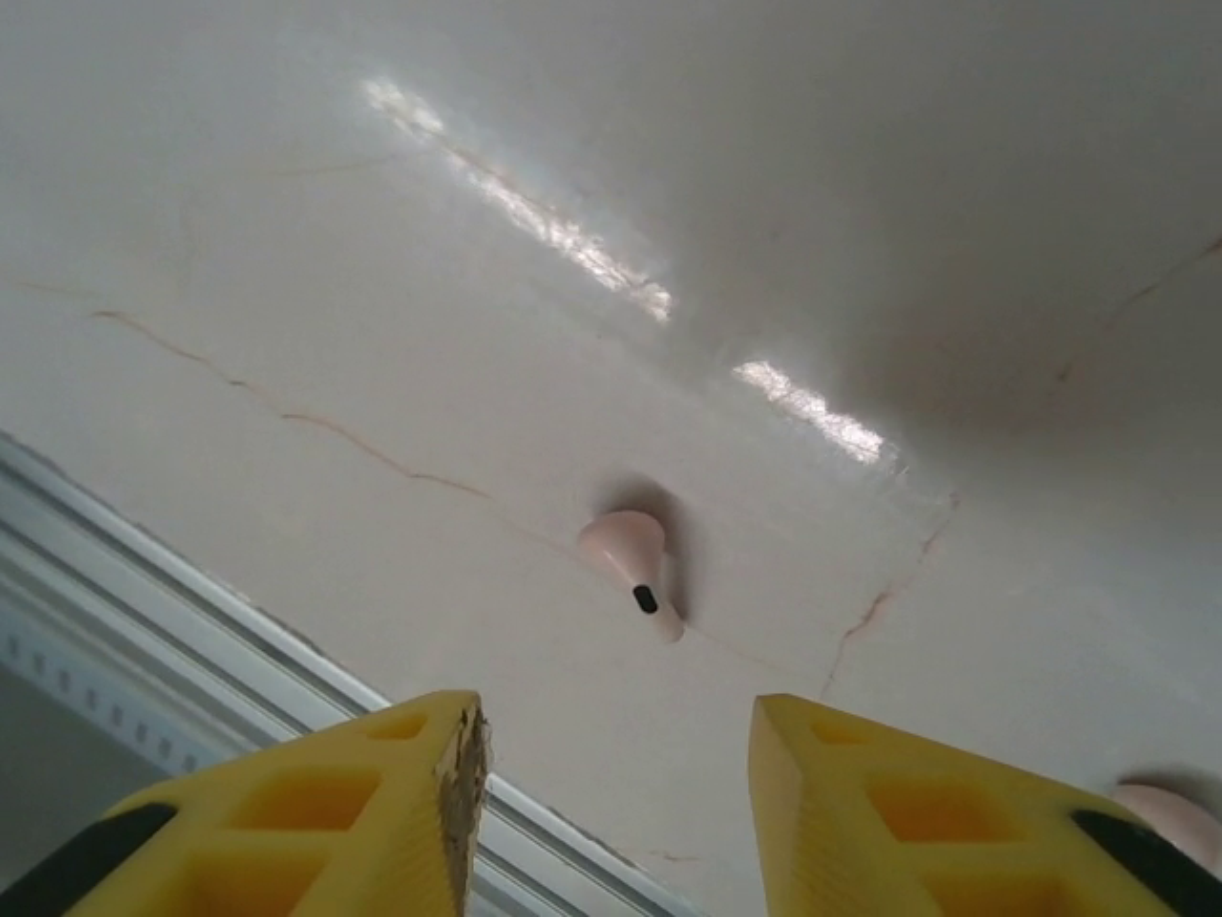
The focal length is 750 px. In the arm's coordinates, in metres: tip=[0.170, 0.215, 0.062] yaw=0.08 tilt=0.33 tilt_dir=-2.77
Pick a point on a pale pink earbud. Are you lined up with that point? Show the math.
Pale pink earbud: pixel (621, 543)
Going straight down, the gripper lands at: (705, 504)
Gap right in the picture: about -0.013 m
Gap up in the picture: about -0.005 m
Picture right, in the arm's axes = (cos(yaw), sin(yaw)) = (cos(0.08), sin(0.08)) = (0.997, 0.080)
Picture up, in the arm's axes = (-sin(yaw), cos(yaw)) = (-0.080, 0.997)
Move = gap right * picture right + gap up * picture up = -0.013 * (0.997, 0.080) + (-0.005) * (-0.080, 0.997) = (-0.013, -0.006) m
Target = tip + move = (0.170, 0.215) + (-0.013, -0.006) = (0.157, 0.209) m
Length of the move = sqrt((-0.013)^2 + (-0.006)^2) = 0.014 m
Lined up (within 0.02 m)? 0.014 < 0.02, so yes
